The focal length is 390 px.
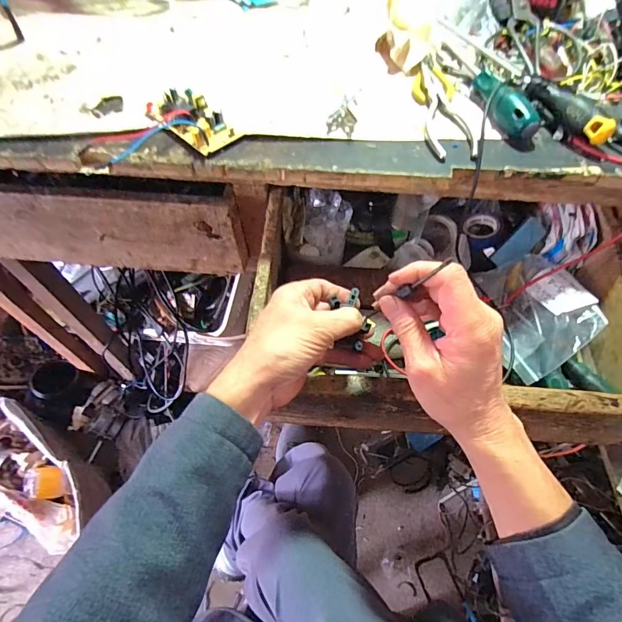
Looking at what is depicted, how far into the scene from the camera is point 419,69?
448 millimetres

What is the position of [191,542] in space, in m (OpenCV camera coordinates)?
(-0.079, 0.153, 0.259)

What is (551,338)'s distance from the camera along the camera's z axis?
1.394 feet

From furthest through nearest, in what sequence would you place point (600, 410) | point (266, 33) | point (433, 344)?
point (266, 33) > point (600, 410) > point (433, 344)

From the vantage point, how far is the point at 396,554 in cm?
90.2

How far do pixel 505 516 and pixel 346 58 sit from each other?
494 mm

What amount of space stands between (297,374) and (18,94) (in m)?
0.445

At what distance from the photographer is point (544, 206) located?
50.9 centimetres

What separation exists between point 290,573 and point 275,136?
43.7 centimetres

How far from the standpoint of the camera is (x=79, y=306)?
82.4 centimetres

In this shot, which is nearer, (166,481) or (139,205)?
(166,481)

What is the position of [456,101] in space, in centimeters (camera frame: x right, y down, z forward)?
(15.5, -22.4, 41.9)

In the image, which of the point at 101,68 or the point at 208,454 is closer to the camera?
the point at 208,454

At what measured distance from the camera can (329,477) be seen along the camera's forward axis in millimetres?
551

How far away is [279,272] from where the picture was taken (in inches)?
19.66

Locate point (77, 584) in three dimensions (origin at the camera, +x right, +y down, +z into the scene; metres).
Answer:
(-0.139, 0.162, 0.233)

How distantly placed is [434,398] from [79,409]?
0.934 metres

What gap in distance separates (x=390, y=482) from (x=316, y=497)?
1.722 ft

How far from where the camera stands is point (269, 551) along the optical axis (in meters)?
0.412

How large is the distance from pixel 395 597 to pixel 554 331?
748mm

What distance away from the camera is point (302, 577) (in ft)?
1.269

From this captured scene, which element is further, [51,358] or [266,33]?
[51,358]

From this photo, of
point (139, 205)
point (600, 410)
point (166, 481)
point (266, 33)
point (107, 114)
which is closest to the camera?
point (166, 481)
